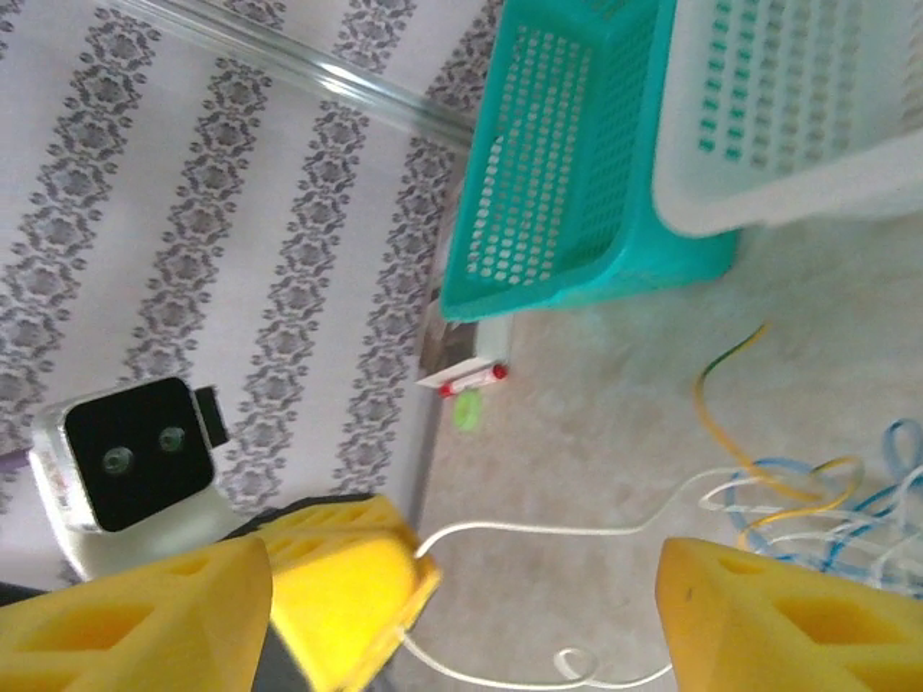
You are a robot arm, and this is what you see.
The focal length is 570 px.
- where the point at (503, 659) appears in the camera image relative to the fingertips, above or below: Below
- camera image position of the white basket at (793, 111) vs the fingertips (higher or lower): Higher
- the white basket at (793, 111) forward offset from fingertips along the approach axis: 224 mm
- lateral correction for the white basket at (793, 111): Right 160 mm
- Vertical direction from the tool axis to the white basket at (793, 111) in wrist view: Up
